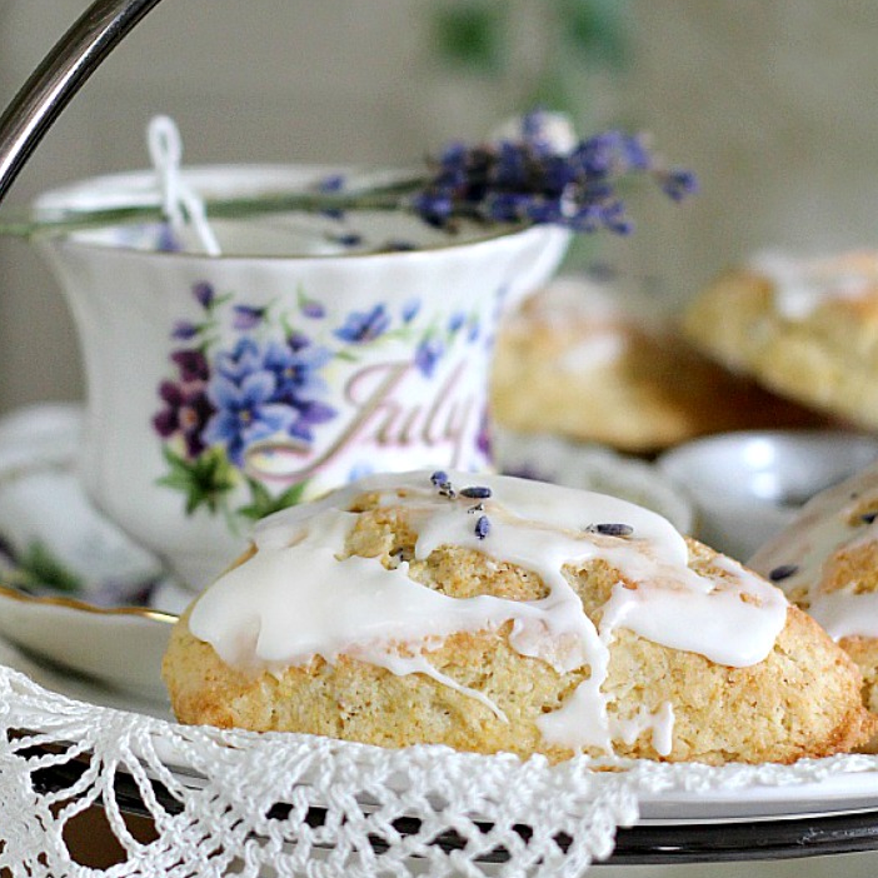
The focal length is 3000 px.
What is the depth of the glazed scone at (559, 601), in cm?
34.7
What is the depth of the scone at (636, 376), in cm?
57.4
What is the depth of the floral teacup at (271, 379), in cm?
43.0
